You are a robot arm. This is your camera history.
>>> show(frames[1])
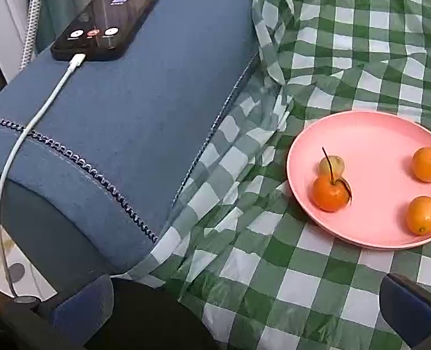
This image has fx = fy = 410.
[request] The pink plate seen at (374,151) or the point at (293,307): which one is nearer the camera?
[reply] the point at (293,307)
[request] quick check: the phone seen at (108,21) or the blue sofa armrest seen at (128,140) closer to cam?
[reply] the blue sofa armrest
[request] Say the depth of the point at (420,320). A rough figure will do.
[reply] 99 mm
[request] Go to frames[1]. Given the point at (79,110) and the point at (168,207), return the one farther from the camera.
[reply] the point at (168,207)
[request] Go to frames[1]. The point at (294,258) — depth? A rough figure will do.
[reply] 373 mm
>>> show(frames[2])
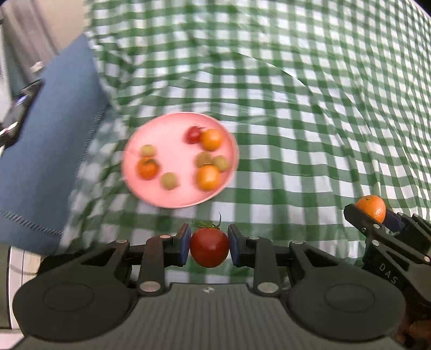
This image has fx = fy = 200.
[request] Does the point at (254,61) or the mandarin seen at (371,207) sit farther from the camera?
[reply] the point at (254,61)
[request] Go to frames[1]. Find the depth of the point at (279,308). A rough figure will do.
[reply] 342 mm
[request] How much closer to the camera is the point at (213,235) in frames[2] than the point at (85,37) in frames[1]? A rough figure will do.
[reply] 232 mm
